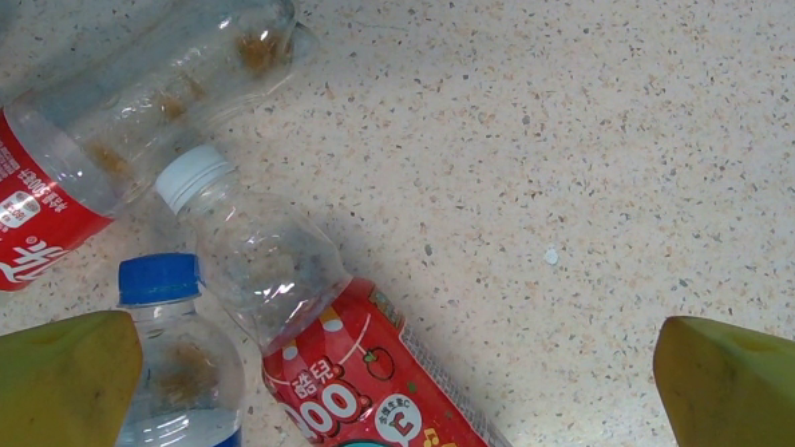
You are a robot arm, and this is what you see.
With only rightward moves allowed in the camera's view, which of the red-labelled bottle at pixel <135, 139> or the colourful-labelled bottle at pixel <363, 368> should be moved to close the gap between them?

the red-labelled bottle

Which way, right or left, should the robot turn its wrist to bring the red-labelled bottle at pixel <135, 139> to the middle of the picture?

left

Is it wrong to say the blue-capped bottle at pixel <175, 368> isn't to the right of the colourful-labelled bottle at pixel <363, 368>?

no

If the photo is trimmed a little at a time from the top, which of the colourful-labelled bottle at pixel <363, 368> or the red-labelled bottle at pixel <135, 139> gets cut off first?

the red-labelled bottle

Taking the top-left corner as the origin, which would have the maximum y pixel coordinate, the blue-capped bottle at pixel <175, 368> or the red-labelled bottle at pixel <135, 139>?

the blue-capped bottle

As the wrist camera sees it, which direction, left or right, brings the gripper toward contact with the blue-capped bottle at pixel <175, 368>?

left

